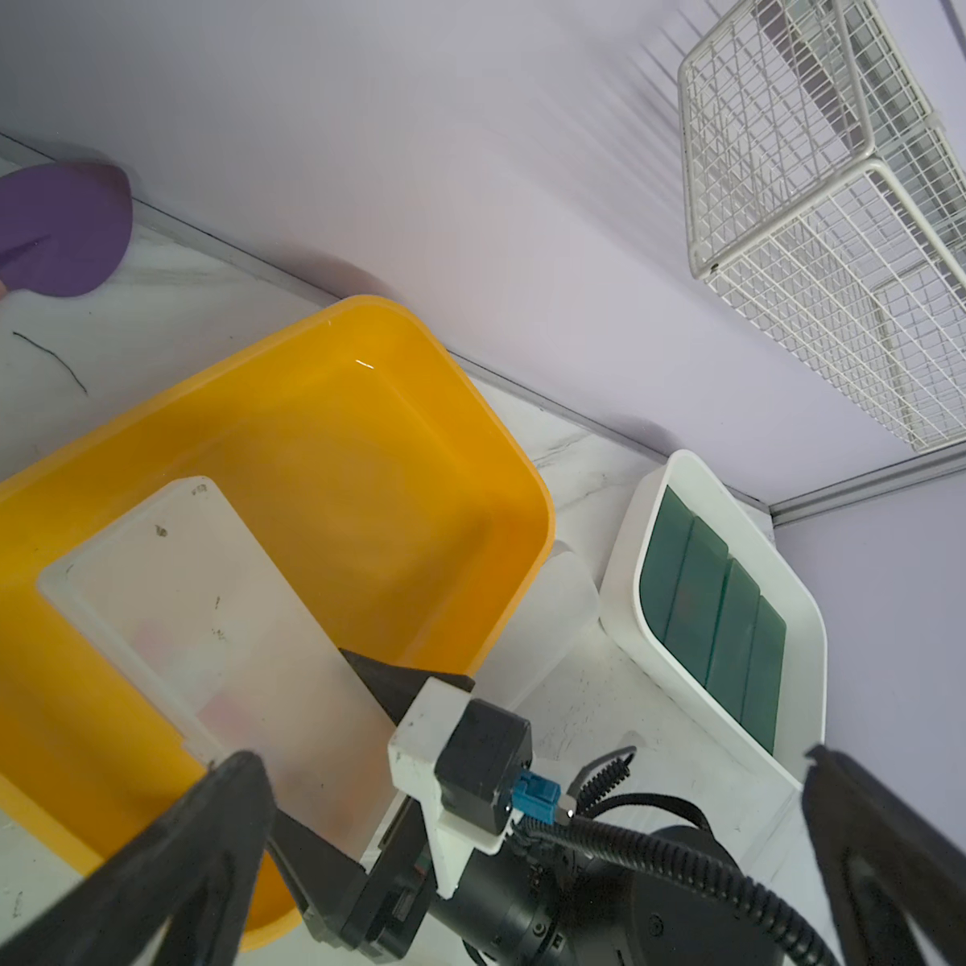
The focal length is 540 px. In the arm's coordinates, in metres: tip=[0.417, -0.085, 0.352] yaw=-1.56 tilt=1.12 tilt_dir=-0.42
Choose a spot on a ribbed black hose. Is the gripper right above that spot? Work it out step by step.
Ribbed black hose: at (616, 840)
Spot straight below the gripper: (187, 785)
Error right in the picture ≈ 0.089 m
Error up in the picture ≈ -0.016 m
Picture right, in the arm's axes = (cos(yaw), sin(yaw)) = (cos(-1.56), sin(-1.56)) = (0.011, -1.000)
Picture up, in the arm's axes = (-sin(yaw), cos(yaw)) = (1.000, 0.011)
Move = error right × picture right + error up × picture up = 0.089 × (0.011, -1.000) + (-0.016) × (1.000, 0.011) = (-0.015, -0.089) m
New position = tip + move = (0.417, -0.085) + (-0.015, -0.089) = (0.402, -0.174) m
Distance to move = √((-0.015)² + (-0.089)²) = 0.090 m
Lined up (within 0.02 m)? 0.090 ≥ 0.02, so no
